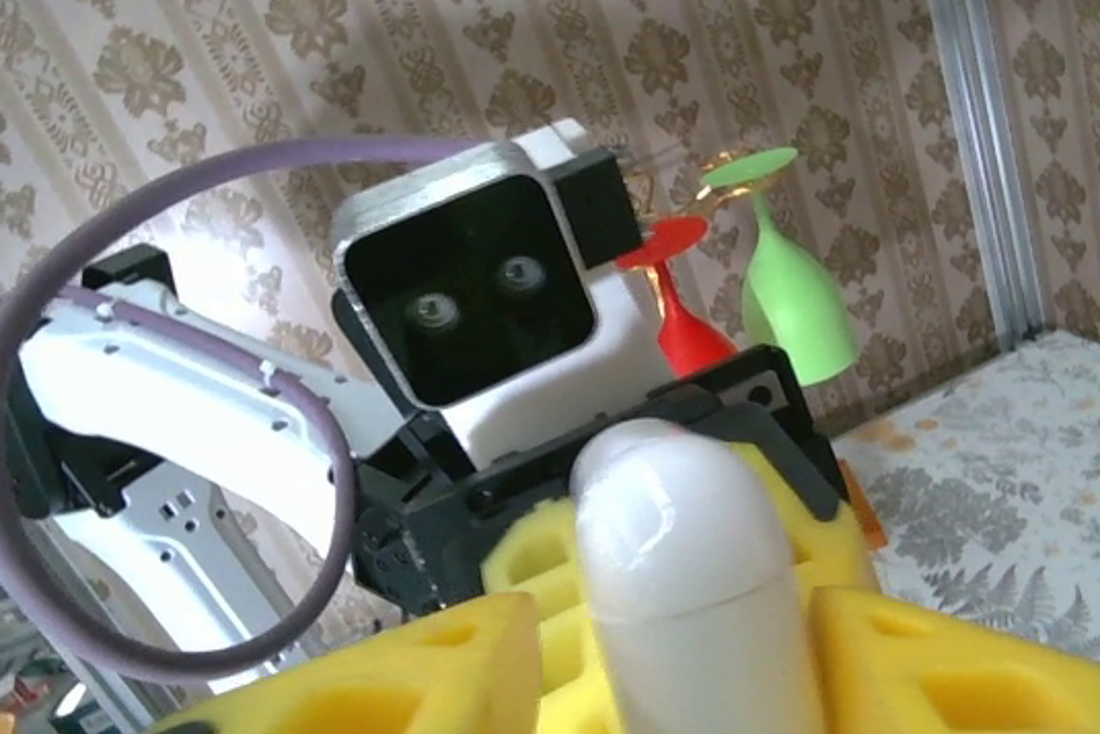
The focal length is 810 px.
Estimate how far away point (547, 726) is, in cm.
10.6
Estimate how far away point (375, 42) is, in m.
0.702
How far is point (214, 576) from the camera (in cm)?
41.7
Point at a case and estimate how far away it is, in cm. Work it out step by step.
Location: (677, 570)
Opposite edges: (601, 640), (803, 603)
Apparent size = √((803 − 601)² + (640 − 603)²) = 205 px
Real size ≈ 2.1 cm
Distance from the camera = focal length × real size ÷ apparent size = 810 × 2.1 ÷ 205 = 8.3 cm
